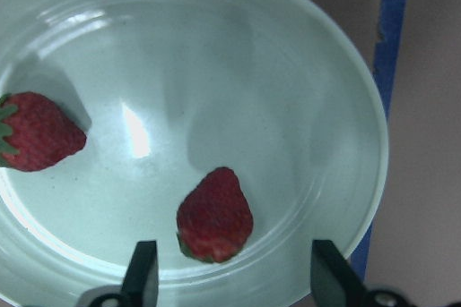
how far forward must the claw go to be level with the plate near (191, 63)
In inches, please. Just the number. 0.7
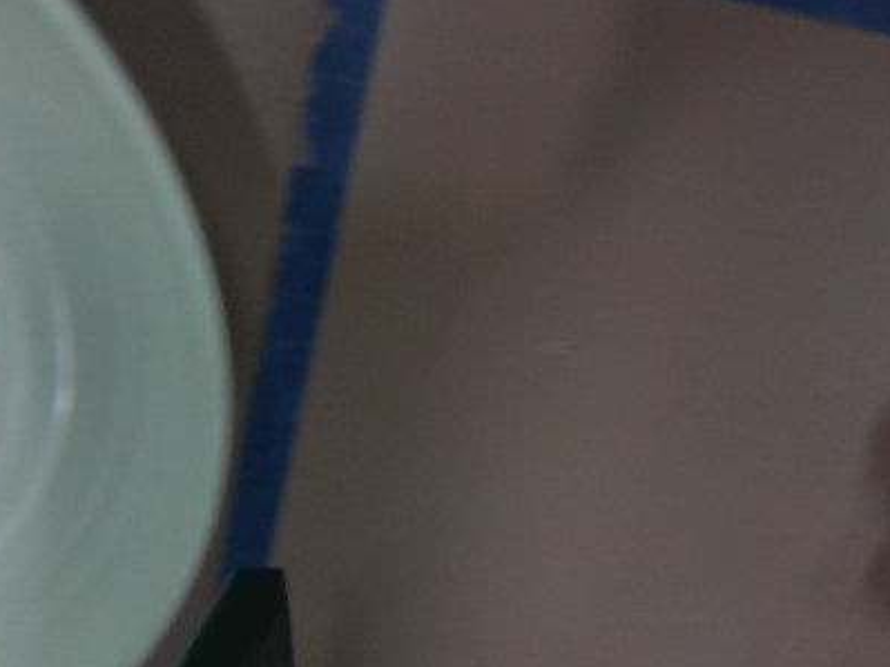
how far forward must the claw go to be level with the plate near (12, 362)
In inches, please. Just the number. 0.8
